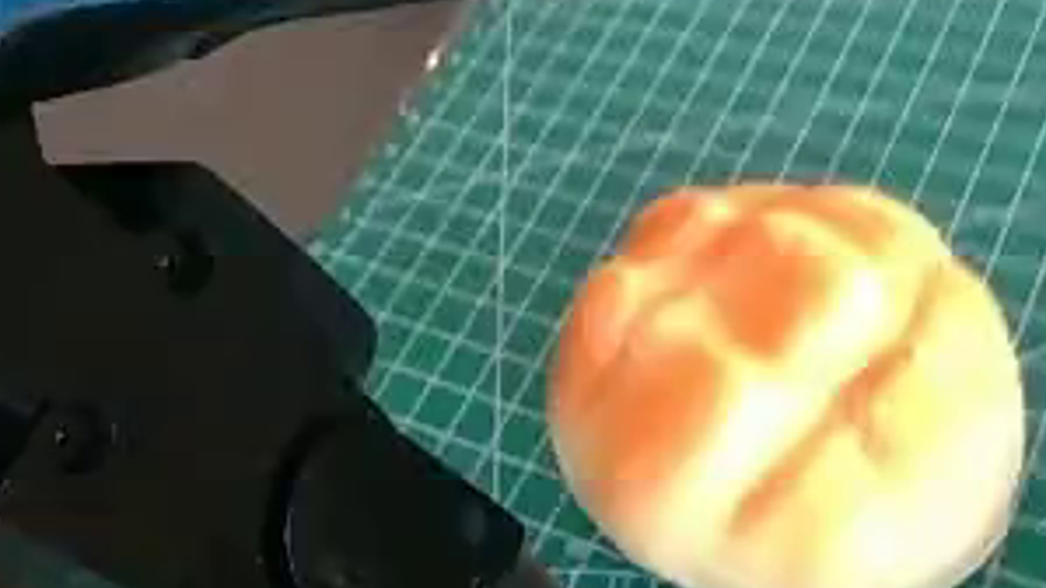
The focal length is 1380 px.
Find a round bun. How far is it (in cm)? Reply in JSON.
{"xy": [785, 386], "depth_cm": 20.6}
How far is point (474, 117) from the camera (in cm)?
32.1
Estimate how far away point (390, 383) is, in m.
0.28
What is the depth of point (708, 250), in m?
0.22
